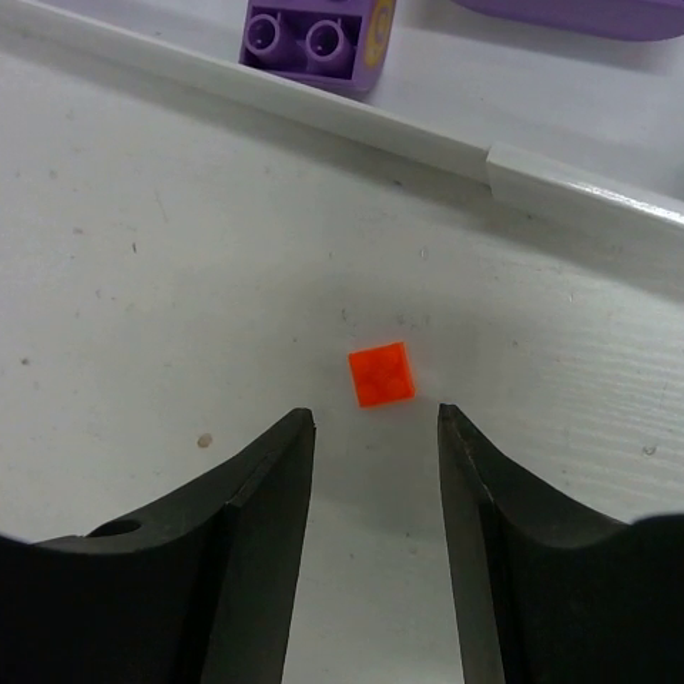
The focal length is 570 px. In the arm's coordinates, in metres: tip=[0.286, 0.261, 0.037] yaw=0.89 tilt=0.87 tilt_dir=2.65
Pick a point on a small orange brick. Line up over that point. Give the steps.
Small orange brick: pixel (381, 371)
Where the gripper would land: (386, 412)
Gap right in the image ≈ -0.001 m
Gap up in the image ≈ 0.012 m
Image right, in the arm's axes = (cos(yaw), sin(yaw)) = (cos(0.89), sin(0.89)) = (0.629, 0.777)
Image up, in the arm's axes = (-sin(yaw), cos(yaw)) = (-0.777, 0.629)
Move = gap right · image right + gap up · image up = -0.001 · (0.629, 0.777) + 0.012 · (-0.777, 0.629) = (-0.010, 0.007) m
Goal = tip + move = (0.286, 0.261) + (-0.010, 0.007) = (0.276, 0.268) m
Distance to move = √((-0.010)² + 0.007²) = 0.012 m
Lined up already (within 0.02 m)? 0.012 < 0.02, so yes
